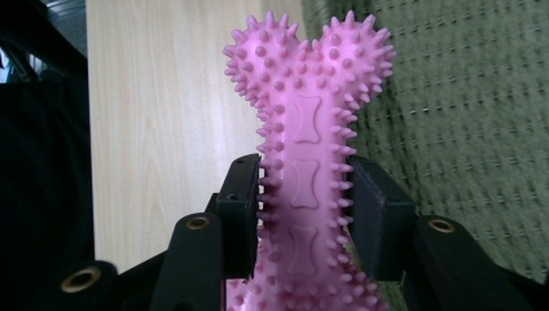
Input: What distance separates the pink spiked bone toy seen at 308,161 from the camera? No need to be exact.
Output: approximately 8cm
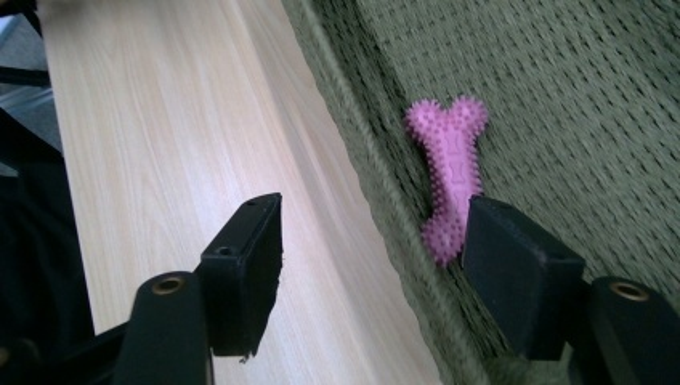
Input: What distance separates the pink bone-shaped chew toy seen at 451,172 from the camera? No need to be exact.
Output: approximately 23cm
